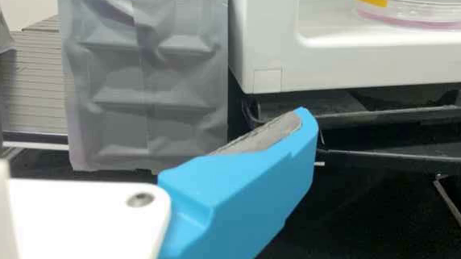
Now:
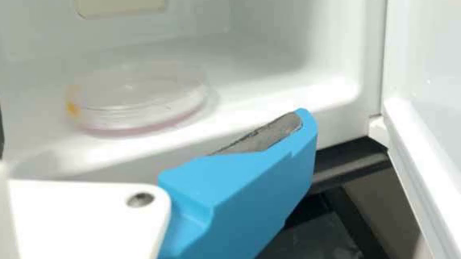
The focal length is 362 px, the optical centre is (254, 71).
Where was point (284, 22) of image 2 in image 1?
out of view
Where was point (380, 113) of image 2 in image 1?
out of view
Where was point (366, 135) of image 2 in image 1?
out of view
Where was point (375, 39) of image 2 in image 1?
out of view
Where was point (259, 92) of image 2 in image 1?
out of view
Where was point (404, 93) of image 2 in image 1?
out of view
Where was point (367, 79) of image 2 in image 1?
out of view
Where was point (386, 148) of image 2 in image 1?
out of view
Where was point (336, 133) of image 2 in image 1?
out of view
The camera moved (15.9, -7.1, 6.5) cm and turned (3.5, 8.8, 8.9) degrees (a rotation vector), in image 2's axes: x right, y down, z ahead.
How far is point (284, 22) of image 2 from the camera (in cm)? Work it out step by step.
Same point in image 1: out of view, so can't triangulate
Estimated depth ≈ 36.4 cm
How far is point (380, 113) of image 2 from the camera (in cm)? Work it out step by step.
Same point in image 1: out of view, so can't triangulate
Estimated depth ≈ 28.3 cm
